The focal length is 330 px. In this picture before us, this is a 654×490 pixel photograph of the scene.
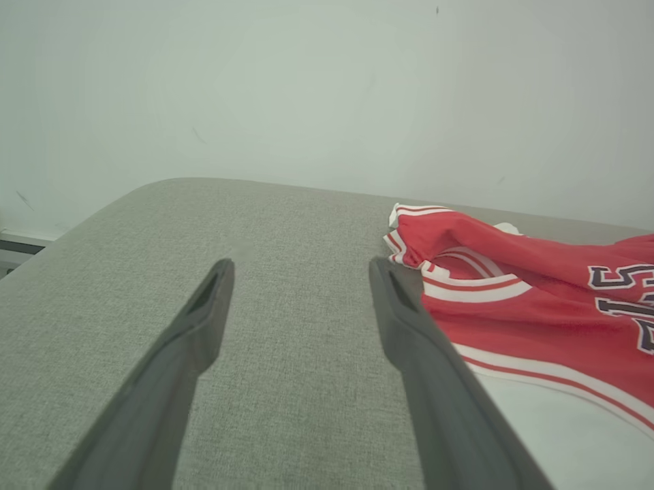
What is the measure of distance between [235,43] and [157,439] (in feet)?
2.11

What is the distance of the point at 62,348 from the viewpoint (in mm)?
210

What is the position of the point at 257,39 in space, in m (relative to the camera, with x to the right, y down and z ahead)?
(-0.118, -0.347, 0.555)

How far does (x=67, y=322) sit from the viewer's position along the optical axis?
23.0cm

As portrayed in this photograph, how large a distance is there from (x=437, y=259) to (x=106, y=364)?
256 millimetres

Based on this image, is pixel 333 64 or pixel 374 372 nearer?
pixel 374 372

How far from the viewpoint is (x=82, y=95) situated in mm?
608

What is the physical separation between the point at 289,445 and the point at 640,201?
780 millimetres

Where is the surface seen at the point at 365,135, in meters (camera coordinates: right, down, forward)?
(0.068, -0.199, 0.616)

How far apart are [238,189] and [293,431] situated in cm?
36.0

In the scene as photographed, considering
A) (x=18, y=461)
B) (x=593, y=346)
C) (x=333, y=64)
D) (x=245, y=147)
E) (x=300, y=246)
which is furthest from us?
(x=245, y=147)

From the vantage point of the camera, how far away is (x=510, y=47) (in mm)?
543

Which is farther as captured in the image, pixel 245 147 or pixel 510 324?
pixel 245 147

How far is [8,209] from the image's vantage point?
737 millimetres

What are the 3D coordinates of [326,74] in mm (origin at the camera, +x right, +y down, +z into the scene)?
(-2, -291, 575)

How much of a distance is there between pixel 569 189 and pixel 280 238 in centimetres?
58.2

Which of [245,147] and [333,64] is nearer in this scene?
[333,64]

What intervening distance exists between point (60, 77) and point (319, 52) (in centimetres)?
50.4

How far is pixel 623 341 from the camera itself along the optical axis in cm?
23.5

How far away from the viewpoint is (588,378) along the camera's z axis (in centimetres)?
21.3

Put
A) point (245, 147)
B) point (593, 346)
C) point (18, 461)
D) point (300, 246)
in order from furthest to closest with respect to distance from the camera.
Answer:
point (245, 147) → point (300, 246) → point (593, 346) → point (18, 461)

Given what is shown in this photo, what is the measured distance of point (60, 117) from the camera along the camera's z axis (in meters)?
0.63

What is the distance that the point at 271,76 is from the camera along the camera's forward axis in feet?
1.90
